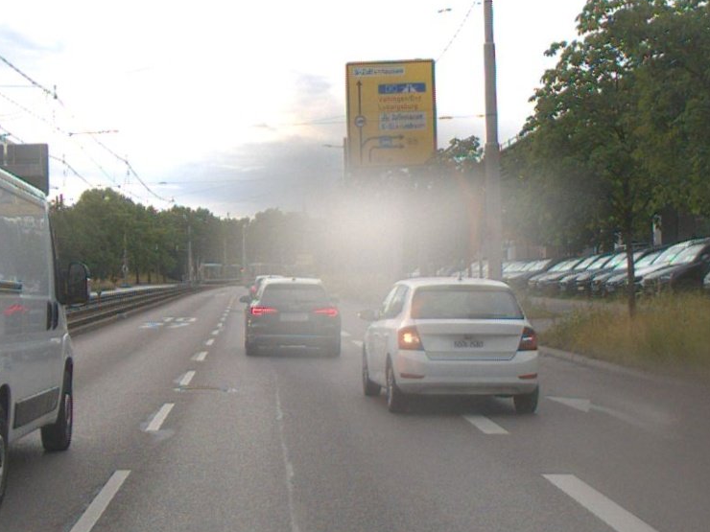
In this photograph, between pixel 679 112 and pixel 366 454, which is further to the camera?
pixel 679 112

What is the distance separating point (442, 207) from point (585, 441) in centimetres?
3914

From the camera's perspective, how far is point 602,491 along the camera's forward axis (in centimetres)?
1099

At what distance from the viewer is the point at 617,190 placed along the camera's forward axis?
31.4 metres

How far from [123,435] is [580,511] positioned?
17.9 ft

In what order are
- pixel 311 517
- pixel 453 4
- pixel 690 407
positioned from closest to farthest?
pixel 311 517
pixel 690 407
pixel 453 4

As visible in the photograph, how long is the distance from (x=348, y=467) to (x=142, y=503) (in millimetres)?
2447

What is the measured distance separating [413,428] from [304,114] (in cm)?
4169

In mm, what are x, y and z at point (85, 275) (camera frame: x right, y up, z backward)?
(-2172, -76, -12397)

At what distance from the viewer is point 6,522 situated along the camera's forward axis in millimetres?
8344

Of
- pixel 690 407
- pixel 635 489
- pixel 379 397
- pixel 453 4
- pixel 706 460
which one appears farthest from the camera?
pixel 453 4

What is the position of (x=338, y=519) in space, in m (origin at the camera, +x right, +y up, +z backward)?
(-0.11, -1.50, -9.63)

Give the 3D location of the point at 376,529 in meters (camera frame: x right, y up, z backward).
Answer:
(0.13, -1.52, -9.36)

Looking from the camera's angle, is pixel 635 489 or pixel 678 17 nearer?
pixel 635 489

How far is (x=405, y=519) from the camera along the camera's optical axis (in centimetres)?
965

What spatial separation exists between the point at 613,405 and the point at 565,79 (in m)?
13.3

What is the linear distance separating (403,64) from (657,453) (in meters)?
44.4

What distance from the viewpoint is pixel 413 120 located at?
56.9 metres

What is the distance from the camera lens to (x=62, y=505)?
10.1m

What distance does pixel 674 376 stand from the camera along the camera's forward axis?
2109 centimetres

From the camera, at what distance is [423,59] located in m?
56.9

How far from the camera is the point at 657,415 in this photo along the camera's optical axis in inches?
656

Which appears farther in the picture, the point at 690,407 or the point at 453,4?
the point at 453,4
